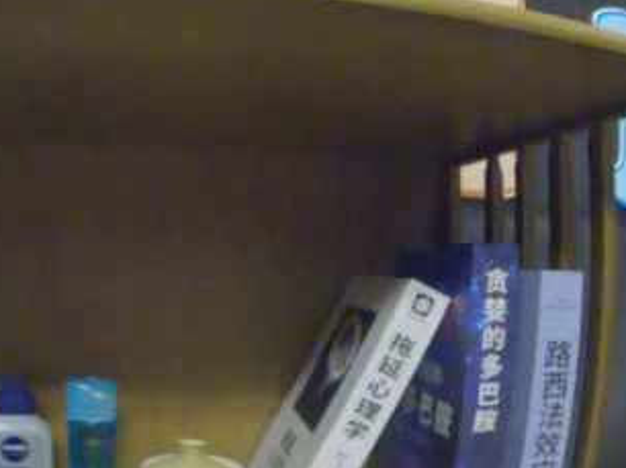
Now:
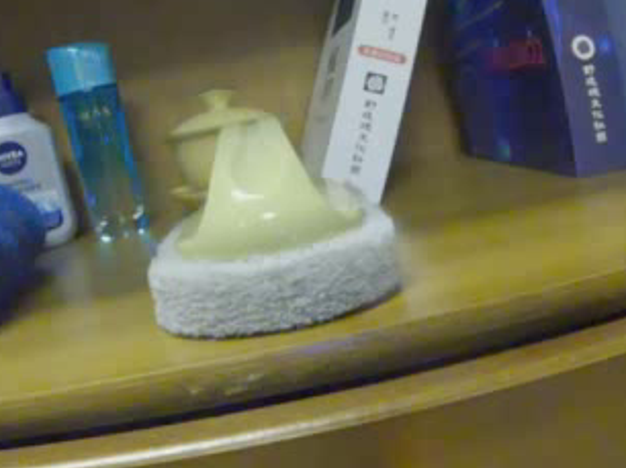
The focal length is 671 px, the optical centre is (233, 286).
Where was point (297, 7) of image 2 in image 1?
[273, 354]
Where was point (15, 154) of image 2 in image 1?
[19, 447]
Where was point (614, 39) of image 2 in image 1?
out of view
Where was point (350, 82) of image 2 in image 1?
out of view
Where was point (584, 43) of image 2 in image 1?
out of view
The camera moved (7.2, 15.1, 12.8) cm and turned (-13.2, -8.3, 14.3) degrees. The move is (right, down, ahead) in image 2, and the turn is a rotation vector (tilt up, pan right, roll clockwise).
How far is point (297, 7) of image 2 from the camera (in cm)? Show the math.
In image 1: (273, 354)
Lens distortion: too large to triangulate
Depth ~ 46.5 cm
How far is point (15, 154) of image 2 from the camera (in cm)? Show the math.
In image 1: (19, 447)
Lens distortion: too large to triangulate
Depth ~ 41.9 cm
